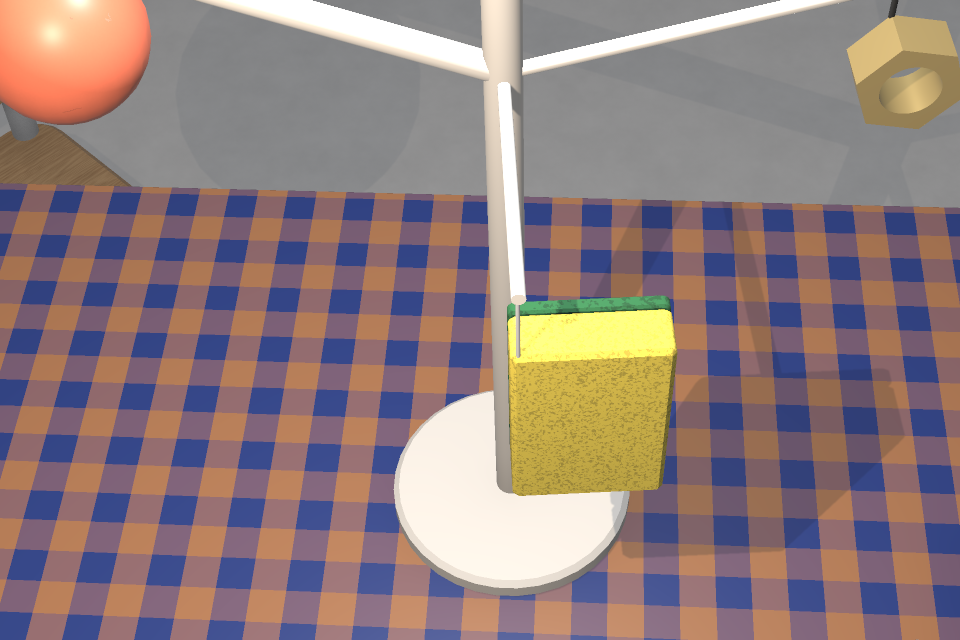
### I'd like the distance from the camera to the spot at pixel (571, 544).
837 millimeters.

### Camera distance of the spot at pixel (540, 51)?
2471 millimeters.

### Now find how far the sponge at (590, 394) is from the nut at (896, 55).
172 millimeters.

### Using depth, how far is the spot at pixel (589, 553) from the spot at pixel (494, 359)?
129 millimeters.

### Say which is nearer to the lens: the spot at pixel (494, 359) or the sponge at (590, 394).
The sponge at (590, 394).

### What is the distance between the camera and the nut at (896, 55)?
606 millimeters.

